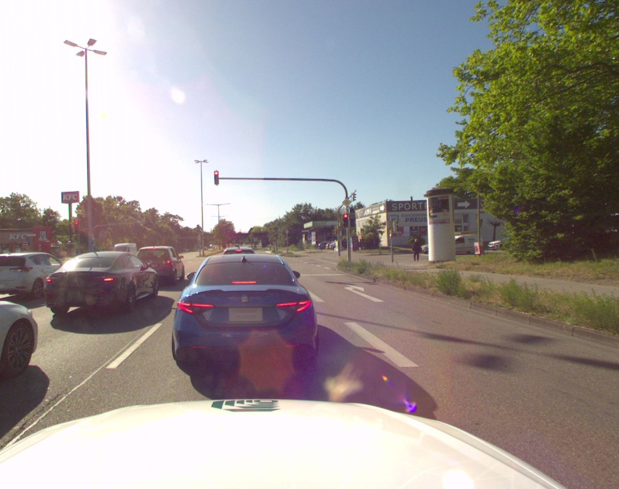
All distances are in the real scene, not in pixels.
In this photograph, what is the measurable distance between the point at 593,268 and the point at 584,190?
9.17ft

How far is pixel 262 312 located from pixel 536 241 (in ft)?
47.6

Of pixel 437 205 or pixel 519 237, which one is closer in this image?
pixel 519 237

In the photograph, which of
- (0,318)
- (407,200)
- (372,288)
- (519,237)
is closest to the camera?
(0,318)

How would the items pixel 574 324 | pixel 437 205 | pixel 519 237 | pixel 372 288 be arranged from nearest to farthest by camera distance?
pixel 574 324, pixel 372 288, pixel 519 237, pixel 437 205

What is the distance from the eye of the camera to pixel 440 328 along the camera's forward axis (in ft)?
26.0

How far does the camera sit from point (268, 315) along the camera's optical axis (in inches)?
184

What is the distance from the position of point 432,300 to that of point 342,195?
14276 mm

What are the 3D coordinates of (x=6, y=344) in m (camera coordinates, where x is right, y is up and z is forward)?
(-3.51, -1.14, 4.19)

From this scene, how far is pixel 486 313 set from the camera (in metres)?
9.79

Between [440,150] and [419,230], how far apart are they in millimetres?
32087

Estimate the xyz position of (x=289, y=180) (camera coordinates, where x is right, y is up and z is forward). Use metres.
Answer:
(-1.45, 3.85, 24.95)

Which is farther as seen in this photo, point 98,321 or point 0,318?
point 98,321

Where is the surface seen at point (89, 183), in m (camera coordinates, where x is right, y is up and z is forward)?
(-14.06, 3.88, 23.91)

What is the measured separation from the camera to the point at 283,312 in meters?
4.75

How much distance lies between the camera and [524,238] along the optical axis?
16.6 m

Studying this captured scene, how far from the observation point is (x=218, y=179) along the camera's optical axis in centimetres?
2391

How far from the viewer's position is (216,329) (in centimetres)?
453

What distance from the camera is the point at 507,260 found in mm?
18877

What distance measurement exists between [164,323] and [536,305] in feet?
24.8

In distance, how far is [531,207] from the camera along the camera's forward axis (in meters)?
16.6

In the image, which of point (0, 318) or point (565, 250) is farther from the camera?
point (565, 250)

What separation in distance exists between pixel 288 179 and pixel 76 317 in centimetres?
1796
